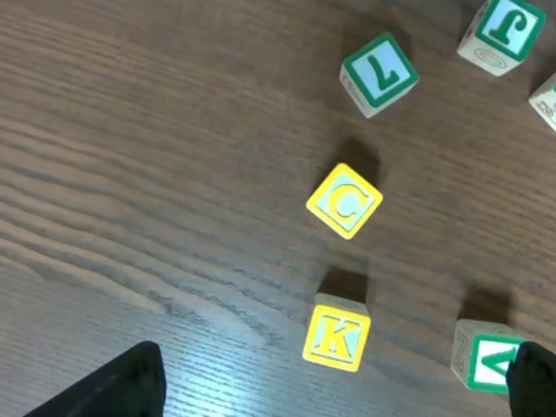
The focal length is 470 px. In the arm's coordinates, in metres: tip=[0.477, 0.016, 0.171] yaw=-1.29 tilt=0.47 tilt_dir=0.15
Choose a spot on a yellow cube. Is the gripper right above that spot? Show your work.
Yellow cube: pixel (344, 202)
Spot straight below the gripper: (312, 266)
Offset right in the picture ≈ 0.016 m
Offset up in the picture ≈ 0.037 m
Picture right, in the arm's axes = (cos(yaw), sin(yaw)) = (cos(-1.29), sin(-1.29)) = (0.277, -0.961)
Picture up, in the arm's axes = (-sin(yaw), cos(yaw)) = (0.961, 0.277)
Move = offset right × picture right + offset up × picture up = 0.016 × (0.277, -0.961) + 0.037 × (0.961, 0.277) = (0.040, -0.005) m
Goal = tip + move = (0.477, 0.016) + (0.040, -0.005) = (0.517, 0.011) m
Distance to move = √(0.040² + (-0.005)²) = 0.040 m
Lined up (within 0.02 m)? 0.040 ≥ 0.02, so no
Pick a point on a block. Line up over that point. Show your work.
Block: pixel (507, 23)
Spot straight below the gripper: (312, 266)
Offset right in the picture ≈ 0.101 m
Offset up in the picture ≈ 0.132 m
Picture right, in the arm's axes = (cos(yaw), sin(yaw)) = (cos(-1.29), sin(-1.29)) = (0.277, -0.961)
Picture up, in the arm's axes = (-sin(yaw), cos(yaw)) = (0.961, 0.277)
Move = offset right × picture right + offset up × picture up = 0.101 × (0.277, -0.961) + 0.132 × (0.961, 0.277) = (0.155, -0.060) m
Goal = tip + move = (0.477, 0.016) + (0.155, -0.060) = (0.632, -0.044) m
Distance to move = √(0.155² + (-0.060)²) = 0.166 m
Lined up to begin with (within 0.02 m)? 0.166 ≥ 0.02, so no
